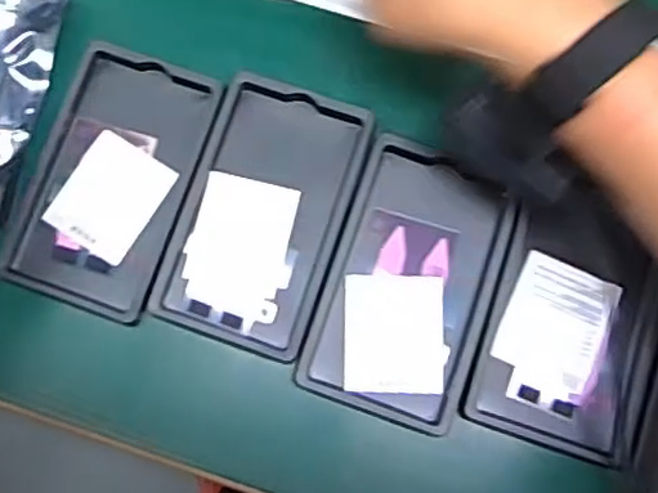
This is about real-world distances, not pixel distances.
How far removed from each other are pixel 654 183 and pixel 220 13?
29.3 centimetres

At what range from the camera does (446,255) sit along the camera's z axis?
47.5 cm

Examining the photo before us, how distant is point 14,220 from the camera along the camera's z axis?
0.459m

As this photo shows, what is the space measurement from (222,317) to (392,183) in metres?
0.132

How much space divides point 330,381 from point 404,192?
0.122 meters

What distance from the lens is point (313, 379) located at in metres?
0.458

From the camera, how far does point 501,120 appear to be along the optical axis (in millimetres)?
383

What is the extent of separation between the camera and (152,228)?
1.522 ft

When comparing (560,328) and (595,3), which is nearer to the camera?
(595,3)

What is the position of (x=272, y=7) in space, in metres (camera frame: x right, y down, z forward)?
(-0.037, -0.157, 0.501)

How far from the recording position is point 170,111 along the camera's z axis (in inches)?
19.17

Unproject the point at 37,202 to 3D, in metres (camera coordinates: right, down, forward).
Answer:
(-0.178, -0.027, 0.463)

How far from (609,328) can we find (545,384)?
5.0 centimetres

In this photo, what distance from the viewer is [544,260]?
48.1 cm

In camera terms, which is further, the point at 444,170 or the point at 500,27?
the point at 444,170

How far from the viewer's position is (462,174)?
1.559ft

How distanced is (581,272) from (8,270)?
34.3 cm

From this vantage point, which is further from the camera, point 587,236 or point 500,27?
point 587,236

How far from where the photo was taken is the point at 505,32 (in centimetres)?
35.1

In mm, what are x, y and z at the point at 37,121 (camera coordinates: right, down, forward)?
(-178, -77, 461)

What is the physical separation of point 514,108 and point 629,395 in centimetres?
18.9
